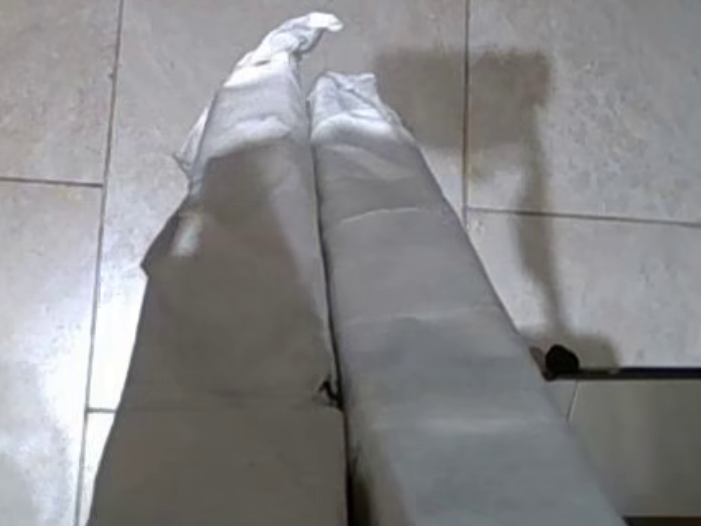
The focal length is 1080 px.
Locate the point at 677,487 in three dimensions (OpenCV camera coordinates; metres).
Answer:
(0.214, 0.147, 0.771)

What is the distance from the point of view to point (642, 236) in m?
1.066

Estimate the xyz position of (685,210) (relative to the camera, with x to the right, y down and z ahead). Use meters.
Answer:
(0.314, -0.054, 1.075)

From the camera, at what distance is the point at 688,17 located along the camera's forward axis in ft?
3.608

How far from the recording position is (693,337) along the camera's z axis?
106.0cm

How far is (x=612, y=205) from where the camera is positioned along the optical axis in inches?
41.95

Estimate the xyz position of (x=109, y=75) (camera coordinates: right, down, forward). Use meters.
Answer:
(-0.235, -0.184, 1.015)

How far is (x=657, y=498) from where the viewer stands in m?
0.769

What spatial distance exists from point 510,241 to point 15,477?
50.7 centimetres

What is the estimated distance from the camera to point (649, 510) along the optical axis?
767 mm

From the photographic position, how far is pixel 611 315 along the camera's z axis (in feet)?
3.452

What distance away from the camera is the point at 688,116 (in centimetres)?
108.6

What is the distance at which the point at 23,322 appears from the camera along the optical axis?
978mm
